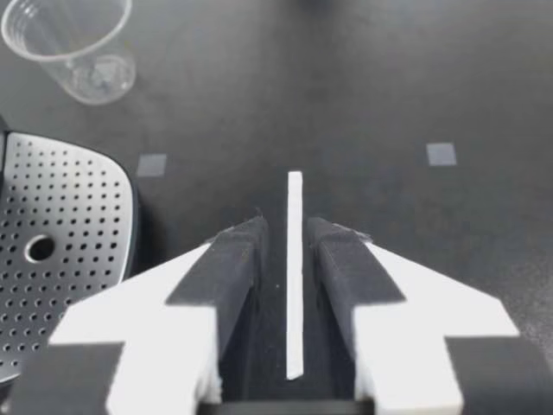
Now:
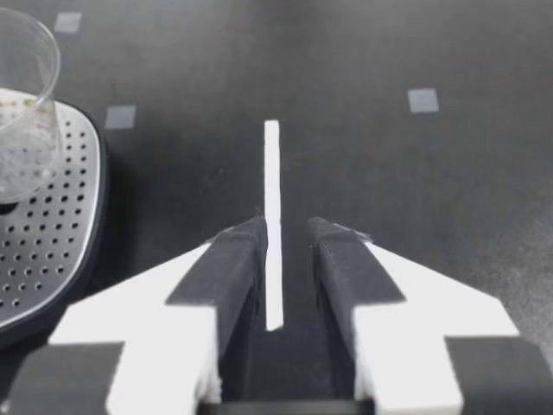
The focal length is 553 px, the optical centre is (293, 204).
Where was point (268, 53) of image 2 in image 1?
[292, 106]
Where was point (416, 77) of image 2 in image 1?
[434, 132]
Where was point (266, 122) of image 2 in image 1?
[290, 172]
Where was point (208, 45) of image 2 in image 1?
[236, 97]
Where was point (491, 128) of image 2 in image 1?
[507, 183]
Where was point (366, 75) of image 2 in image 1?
[387, 129]
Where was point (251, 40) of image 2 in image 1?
[277, 93]
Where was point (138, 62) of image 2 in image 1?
[169, 113]
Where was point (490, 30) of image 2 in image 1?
[507, 87]
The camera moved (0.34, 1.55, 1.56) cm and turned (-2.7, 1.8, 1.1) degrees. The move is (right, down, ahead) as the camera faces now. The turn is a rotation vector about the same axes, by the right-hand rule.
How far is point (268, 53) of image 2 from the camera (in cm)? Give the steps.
Same point in image 1: (292, 106)
Lens distortion: small
Corrected for the turn = (292, 106) rotated by (2.7, -1.8, -1.1) degrees = (272, 79)
Parallax in y = 79 - 53 = 26 px
Pixels from centre = 79 - 204 = -125 px
Depth = (focal length * move down - pixels from centre * move ahead) / parallax = (553 * 1.55 - (-125) * 1.56) / 26 = (857.15 - (-195)) / 26 = 1052.15 / 26 = 40.5 cm
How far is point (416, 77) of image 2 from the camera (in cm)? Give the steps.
Same point in image 1: (434, 132)
Lens distortion: small
Corrected for the turn = (434, 132) rotated by (2.7, -1.8, -1.1) degrees = (415, 103)
Parallax in y = 103 - 77 = 26 px
Pixels from centre = 103 - 204 = -101 px
Depth = (focal length * move down - pixels from centre * move ahead) / parallax = (553 * 1.55 - (-101) * 1.56) / 26 = (857.15 - (-157.56)) / 26 = 1014.71 / 26 = 39.0 cm
